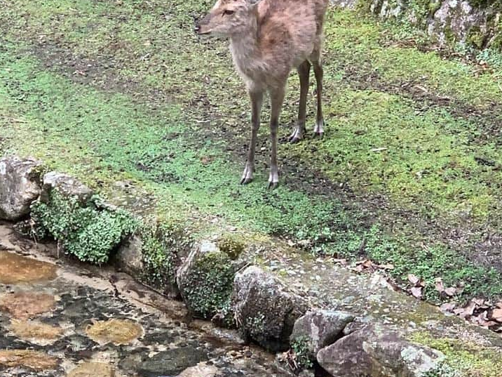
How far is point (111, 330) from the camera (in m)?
6.344
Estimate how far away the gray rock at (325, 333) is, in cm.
589.1
